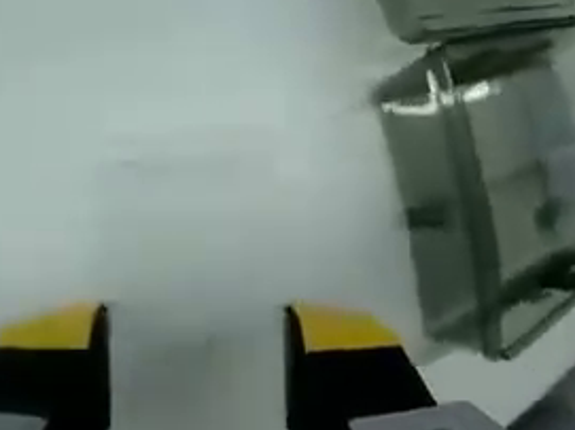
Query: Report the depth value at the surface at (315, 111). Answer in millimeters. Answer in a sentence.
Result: The distance from the camera to the surface at (315, 111) is 170 mm.
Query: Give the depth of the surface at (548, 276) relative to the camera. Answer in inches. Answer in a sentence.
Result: The distance from the camera to the surface at (548, 276) is 7.9 in.
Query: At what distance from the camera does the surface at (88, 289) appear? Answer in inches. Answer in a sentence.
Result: The surface at (88, 289) has a depth from the camera of 5.5 in.
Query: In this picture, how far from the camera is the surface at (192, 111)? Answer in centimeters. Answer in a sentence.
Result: The distance between the lens and the surface at (192, 111) is 15.2 cm.
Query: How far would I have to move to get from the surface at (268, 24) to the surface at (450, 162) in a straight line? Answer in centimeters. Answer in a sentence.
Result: The estimated distance from the surface at (450, 162) to the surface at (268, 24) is 8.7 cm.
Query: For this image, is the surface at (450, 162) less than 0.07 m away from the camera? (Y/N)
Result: N
